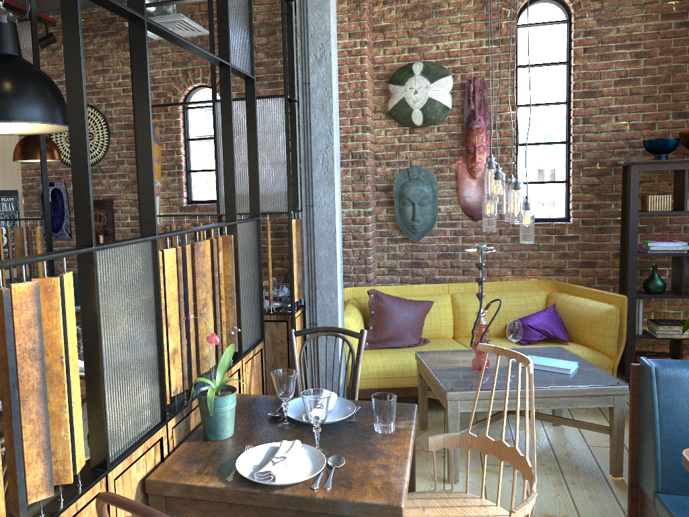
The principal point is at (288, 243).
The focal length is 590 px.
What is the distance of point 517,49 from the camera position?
15.6ft

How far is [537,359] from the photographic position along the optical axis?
339 centimetres

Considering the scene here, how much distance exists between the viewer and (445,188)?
488cm

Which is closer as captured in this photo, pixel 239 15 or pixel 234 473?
pixel 234 473

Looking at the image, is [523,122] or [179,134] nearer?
[523,122]

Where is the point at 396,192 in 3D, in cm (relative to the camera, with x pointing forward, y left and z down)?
(492, -90, -42)

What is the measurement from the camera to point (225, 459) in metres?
1.85

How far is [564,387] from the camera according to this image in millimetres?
3020

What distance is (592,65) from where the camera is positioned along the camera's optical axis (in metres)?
4.52

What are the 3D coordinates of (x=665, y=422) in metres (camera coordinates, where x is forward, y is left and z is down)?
(2.26, -1.44, 0.68)

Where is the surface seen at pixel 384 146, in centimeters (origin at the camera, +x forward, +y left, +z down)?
(498, -81, -81)

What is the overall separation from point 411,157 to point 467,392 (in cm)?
241

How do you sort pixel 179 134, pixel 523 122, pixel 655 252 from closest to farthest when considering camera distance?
pixel 655 252, pixel 523 122, pixel 179 134

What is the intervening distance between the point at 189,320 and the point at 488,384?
1.76 metres

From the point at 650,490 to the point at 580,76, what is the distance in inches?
129

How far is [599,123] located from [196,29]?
3.29 metres

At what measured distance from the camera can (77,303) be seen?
5.60 m

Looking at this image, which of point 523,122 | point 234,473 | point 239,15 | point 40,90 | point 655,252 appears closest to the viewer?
point 234,473

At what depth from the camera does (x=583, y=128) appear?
15.0 ft

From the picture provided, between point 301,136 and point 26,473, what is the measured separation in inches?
104

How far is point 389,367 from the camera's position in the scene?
4.00 metres

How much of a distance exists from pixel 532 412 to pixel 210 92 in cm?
436

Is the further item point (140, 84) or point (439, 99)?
point (439, 99)
